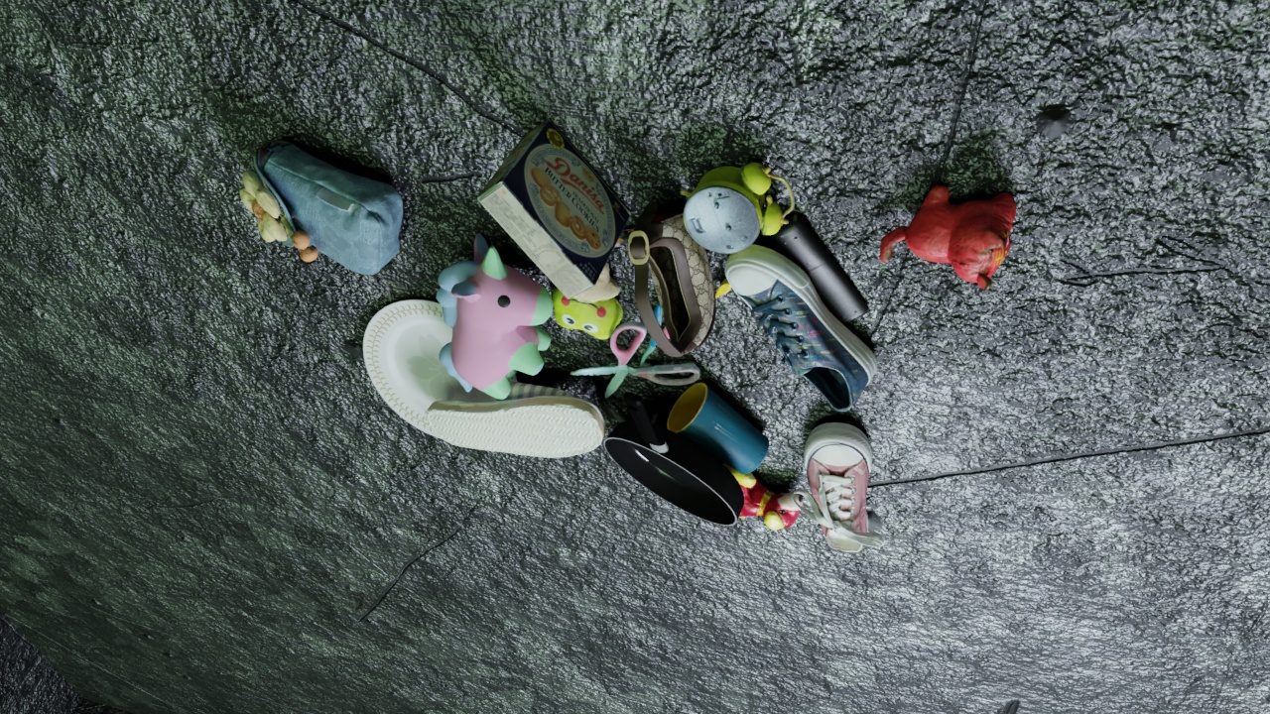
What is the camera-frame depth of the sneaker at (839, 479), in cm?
119.7
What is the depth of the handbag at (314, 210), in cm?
109.9
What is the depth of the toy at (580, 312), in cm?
111.1
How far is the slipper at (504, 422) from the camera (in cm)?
125.1
